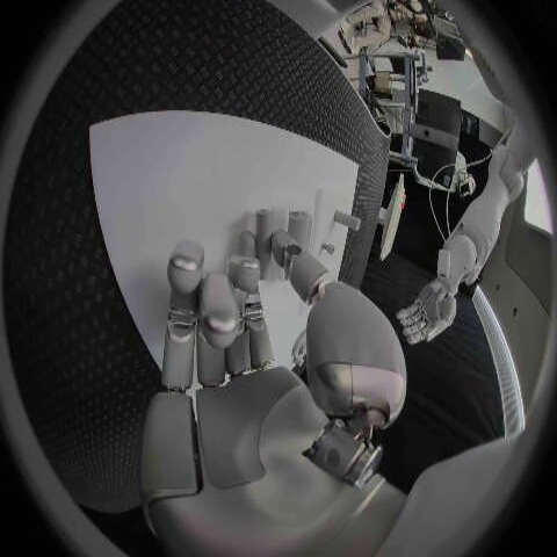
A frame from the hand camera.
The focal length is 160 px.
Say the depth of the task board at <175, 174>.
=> 8.3 centimeters
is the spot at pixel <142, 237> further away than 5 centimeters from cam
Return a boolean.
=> true
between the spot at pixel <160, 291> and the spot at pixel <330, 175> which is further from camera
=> the spot at pixel <330, 175>
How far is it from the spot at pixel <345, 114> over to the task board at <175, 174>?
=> 27.0 centimeters
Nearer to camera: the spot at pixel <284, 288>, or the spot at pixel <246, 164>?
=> the spot at pixel <246, 164>
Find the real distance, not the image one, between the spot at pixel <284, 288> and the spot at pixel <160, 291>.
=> 15.6 centimeters
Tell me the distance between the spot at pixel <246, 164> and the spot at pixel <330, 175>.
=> 14.6 centimeters
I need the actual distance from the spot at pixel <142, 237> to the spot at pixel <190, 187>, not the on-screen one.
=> 4.4 centimeters
